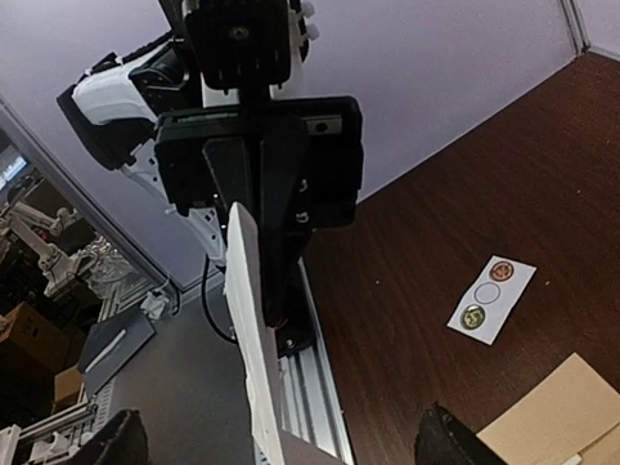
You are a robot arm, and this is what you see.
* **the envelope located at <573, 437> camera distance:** 29.6 centimeters
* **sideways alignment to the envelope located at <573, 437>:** 27.3 centimeters right
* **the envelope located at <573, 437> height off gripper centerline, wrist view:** 23.0 centimeters down
